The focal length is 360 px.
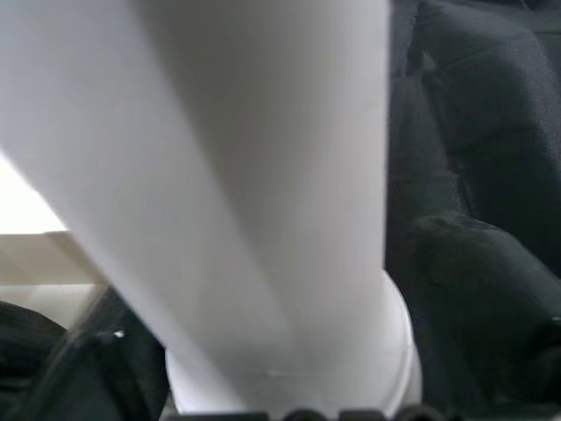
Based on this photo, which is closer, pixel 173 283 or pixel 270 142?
pixel 270 142

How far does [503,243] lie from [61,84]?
0.083m

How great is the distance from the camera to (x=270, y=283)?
64mm

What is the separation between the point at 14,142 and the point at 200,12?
4.2 cm

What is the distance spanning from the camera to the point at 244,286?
2.67 inches

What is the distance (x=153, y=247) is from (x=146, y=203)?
13 millimetres

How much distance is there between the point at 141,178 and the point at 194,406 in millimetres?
50

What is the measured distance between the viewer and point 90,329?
2.53 inches

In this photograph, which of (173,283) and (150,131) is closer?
(150,131)

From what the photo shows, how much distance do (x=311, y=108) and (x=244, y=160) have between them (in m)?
0.015

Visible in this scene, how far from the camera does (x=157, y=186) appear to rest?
0.058 m

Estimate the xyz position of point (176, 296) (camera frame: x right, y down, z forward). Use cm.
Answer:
(-2.3, 1.9, 7.7)

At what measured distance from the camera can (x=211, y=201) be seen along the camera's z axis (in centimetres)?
5.4

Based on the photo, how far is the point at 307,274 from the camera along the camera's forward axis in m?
0.066

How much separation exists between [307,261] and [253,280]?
10 mm

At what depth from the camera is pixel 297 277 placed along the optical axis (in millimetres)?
66

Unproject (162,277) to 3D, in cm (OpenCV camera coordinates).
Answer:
(-2.5, 1.5, 7.5)

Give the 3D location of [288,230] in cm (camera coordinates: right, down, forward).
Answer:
(0.1, 0.4, 5.7)

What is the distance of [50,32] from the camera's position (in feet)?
0.168

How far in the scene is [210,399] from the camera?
0.246 ft
